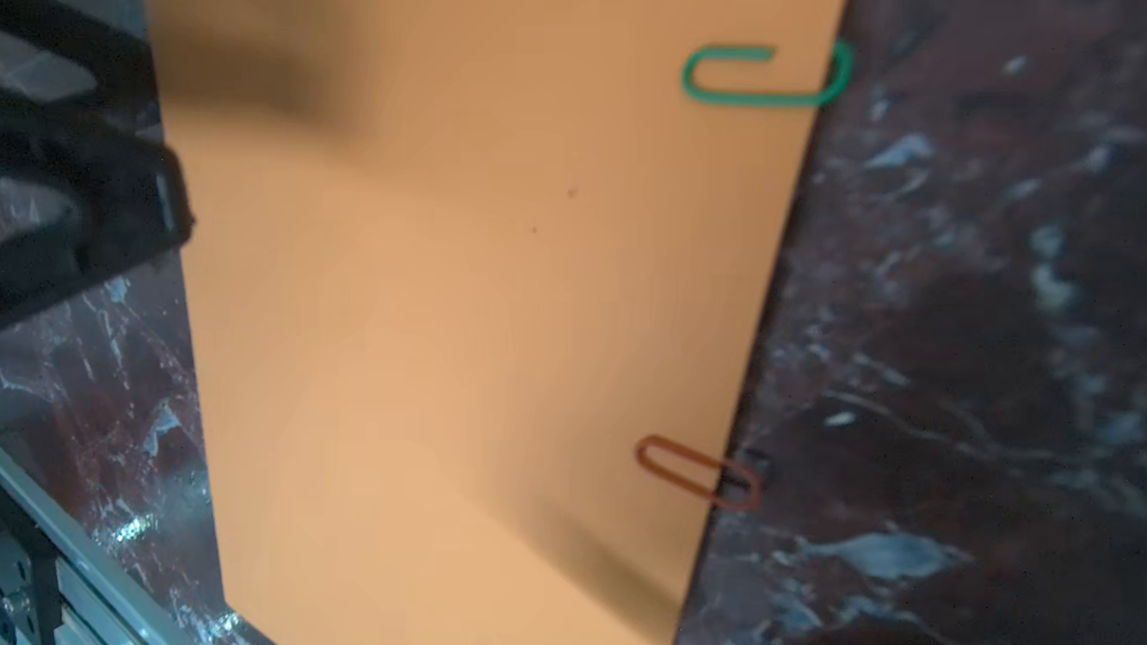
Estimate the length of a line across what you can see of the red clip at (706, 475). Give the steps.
Physical span ≈ 2.2 cm
Edges: (635, 445), (760, 499)
Span in pixels = √((760 − 635)² + (499 − 445)²) = 136 px
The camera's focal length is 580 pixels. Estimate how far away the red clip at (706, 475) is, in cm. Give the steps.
Depth = focal length × physical span / span in pixels = 580 × 2.2 / 136 = 9.4 cm
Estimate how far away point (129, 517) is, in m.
0.227
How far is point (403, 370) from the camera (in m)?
0.128
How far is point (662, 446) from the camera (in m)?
0.102
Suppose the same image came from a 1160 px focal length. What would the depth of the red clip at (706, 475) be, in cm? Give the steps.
Depth = focal length × physical span / span in pixels = 1160 × 2.2 / 136 = 18.8 cm
